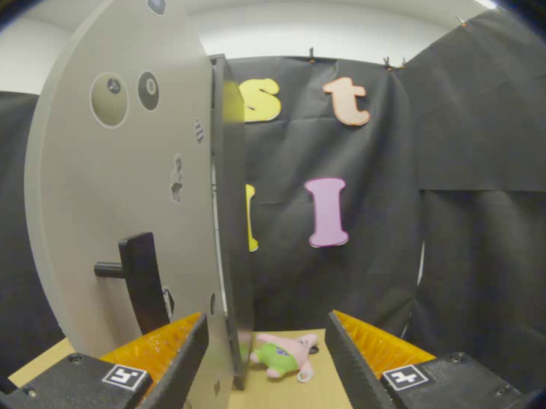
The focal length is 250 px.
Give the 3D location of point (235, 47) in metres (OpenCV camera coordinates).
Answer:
(-0.196, -1.027, 1.099)

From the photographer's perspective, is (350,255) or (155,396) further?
(350,255)

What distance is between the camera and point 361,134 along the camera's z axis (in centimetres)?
102.7

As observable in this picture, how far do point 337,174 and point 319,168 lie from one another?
85 millimetres

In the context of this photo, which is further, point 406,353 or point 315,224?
point 315,224

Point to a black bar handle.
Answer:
(141, 279)

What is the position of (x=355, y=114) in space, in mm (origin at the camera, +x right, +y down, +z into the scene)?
(382, -487, 1037)

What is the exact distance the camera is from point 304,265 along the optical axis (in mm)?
1036

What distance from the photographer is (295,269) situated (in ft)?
3.398

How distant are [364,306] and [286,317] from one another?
0.386 metres

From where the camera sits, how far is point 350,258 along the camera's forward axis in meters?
1.039

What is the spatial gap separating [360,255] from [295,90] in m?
0.926

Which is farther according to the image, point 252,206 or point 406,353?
point 252,206

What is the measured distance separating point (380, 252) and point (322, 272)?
29.3 cm

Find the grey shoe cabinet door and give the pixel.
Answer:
(115,197)

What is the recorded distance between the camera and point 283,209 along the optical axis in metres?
1.036

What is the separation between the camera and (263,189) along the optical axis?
1.038m

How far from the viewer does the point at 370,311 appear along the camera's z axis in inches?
41.12

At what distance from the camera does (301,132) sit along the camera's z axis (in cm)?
103.8
